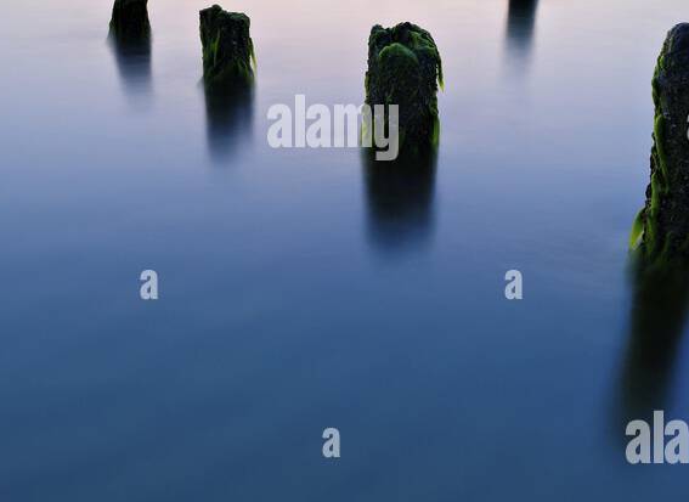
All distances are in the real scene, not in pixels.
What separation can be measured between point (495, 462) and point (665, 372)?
3017 millimetres

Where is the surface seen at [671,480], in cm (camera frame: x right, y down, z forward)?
(319, 223, 1018)

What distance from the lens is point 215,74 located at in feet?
76.0

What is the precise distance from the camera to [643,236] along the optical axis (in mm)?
14927

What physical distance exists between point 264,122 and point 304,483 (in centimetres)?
1204

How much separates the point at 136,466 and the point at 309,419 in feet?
6.25

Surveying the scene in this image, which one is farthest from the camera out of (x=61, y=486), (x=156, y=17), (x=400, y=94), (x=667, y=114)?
(x=156, y=17)

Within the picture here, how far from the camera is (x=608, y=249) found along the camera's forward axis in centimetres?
1522

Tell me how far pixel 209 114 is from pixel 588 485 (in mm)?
13402

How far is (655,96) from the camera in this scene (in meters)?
13.6

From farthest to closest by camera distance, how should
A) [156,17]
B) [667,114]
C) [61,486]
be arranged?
[156,17]
[667,114]
[61,486]

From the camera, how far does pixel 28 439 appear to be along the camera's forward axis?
10.3 meters

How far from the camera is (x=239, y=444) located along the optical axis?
10457 millimetres

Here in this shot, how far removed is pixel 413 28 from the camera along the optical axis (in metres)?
18.8

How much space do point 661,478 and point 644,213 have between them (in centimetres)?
570

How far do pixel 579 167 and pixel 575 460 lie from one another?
9.49m

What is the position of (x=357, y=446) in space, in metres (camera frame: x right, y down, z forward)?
(0.13, 1.96, 10.43)

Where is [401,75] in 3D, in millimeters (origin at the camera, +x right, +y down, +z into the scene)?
(980, -3009, 17369)

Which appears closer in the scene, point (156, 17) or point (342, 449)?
point (342, 449)

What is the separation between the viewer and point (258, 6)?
3367 centimetres

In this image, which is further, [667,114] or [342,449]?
[667,114]

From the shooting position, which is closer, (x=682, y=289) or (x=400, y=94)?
(x=682, y=289)

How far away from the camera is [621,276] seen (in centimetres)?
1425
